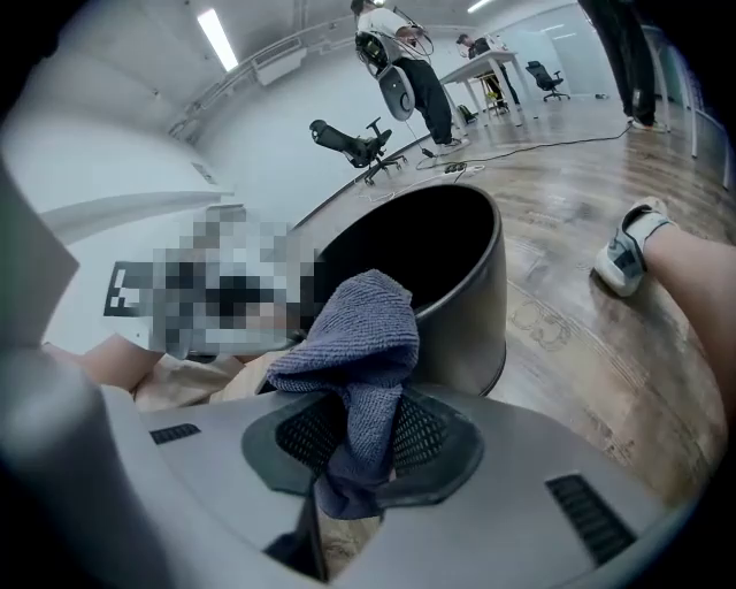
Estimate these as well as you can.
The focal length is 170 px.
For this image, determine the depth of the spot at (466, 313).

About 0.096 m.

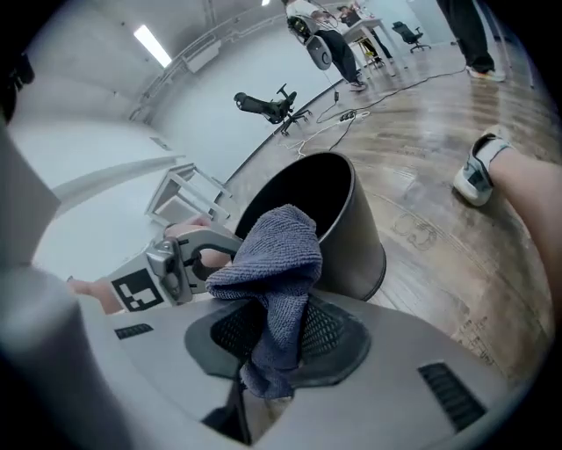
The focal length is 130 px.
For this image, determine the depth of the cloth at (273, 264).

About 0.067 m.

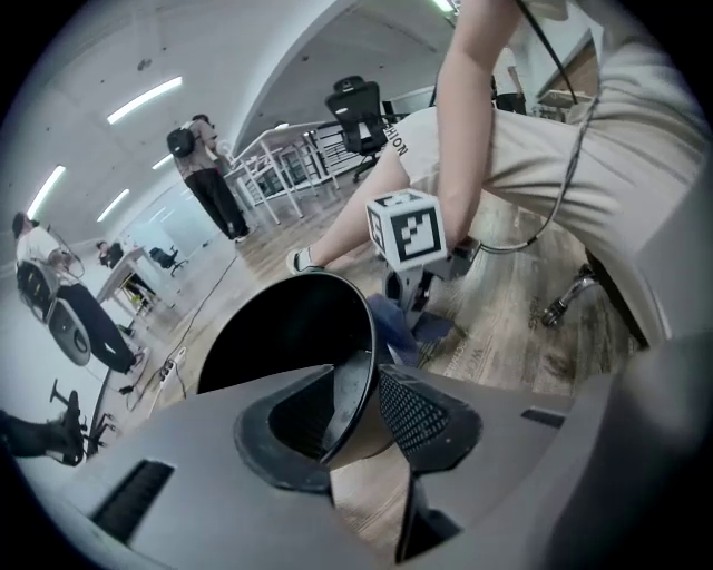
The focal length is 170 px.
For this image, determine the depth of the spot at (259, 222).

About 2.177 m.

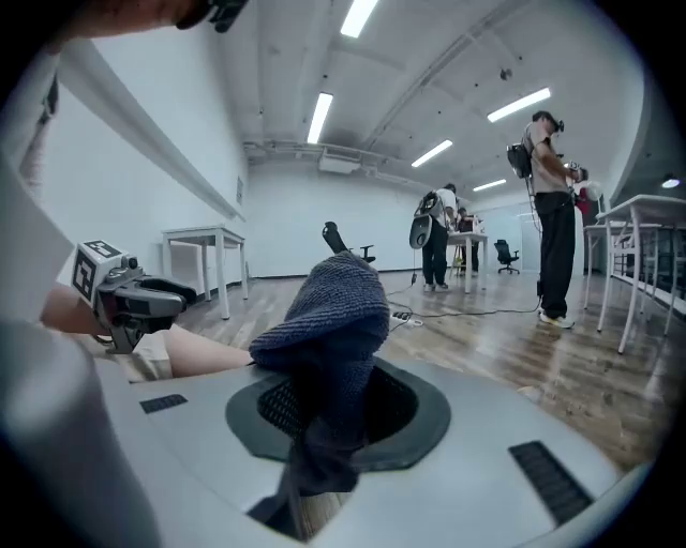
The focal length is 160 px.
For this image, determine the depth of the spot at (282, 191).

About 3.595 m.

